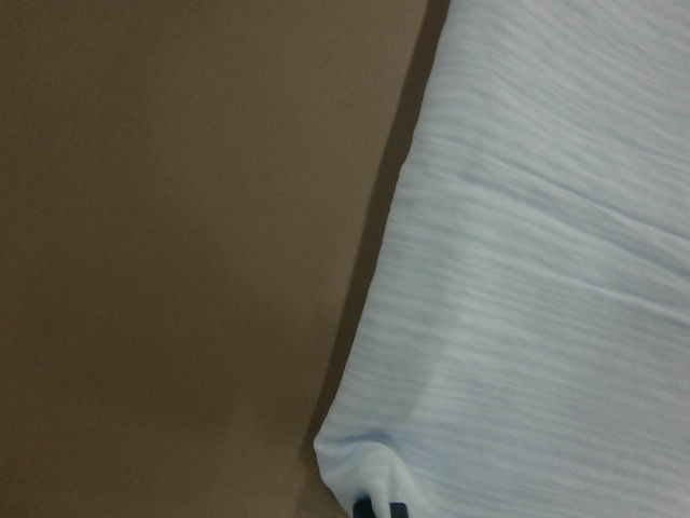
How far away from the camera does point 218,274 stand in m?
0.160

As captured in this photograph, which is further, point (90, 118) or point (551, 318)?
point (551, 318)

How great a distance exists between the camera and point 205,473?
15.6 cm

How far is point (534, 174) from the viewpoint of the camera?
17.7 centimetres

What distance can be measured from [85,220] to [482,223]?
0.418ft

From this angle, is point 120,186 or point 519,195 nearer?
point 120,186

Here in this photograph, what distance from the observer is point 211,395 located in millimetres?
158

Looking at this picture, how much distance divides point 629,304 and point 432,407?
85 millimetres

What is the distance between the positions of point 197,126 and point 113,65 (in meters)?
0.031

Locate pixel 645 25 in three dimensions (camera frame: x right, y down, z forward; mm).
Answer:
(113, -89, 187)

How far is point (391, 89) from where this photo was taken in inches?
6.81

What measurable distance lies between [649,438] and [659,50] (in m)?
0.147

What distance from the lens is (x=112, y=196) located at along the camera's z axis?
0.154 m

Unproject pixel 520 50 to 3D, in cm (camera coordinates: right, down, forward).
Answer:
(6.1, -7.4, 17.5)

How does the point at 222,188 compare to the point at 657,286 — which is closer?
the point at 222,188

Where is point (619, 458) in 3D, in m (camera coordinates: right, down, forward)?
(0.101, 0.073, 0.185)

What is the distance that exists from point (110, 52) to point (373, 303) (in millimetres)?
114

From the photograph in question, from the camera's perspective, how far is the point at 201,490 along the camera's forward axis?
0.156m

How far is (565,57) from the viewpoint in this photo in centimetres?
18.0

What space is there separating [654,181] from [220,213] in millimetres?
159

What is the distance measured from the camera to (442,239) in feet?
0.552
